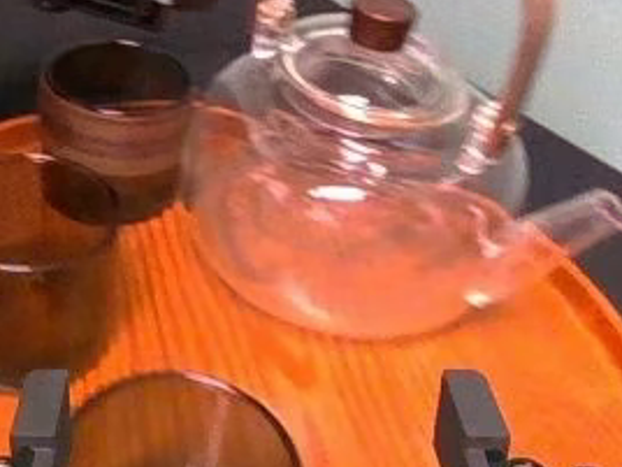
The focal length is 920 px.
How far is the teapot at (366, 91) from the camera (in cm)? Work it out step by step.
True span ≈ 14.6 cm
Edge pixels: (189, 142), (544, 40)
Span in pixels = √((544 − 189)² + (142 − 40)²) = 369 px
Depth = focal length × true span ÷ span in pixels = 920 × 14.6 ÷ 369 = 36.4 cm
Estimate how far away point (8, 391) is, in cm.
32.2
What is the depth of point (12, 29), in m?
0.572
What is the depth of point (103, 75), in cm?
43.6
